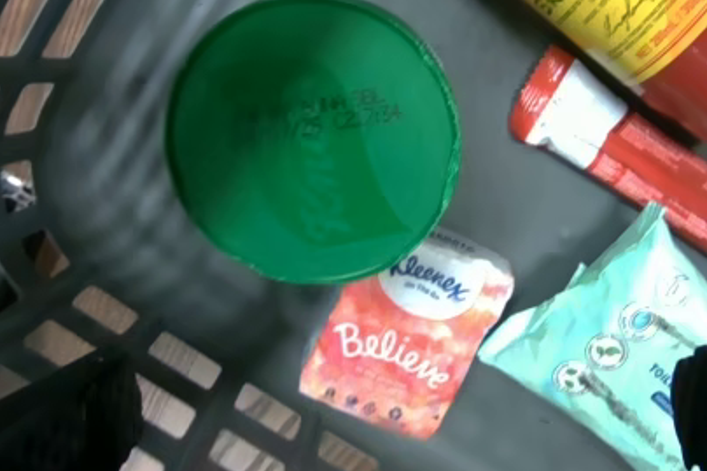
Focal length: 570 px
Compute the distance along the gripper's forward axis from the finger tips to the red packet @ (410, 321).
8.6 centimeters.

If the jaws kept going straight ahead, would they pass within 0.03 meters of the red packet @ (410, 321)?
Nope.

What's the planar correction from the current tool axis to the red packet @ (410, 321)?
Left: 0.1 centimeters, down: 6.1 centimeters.

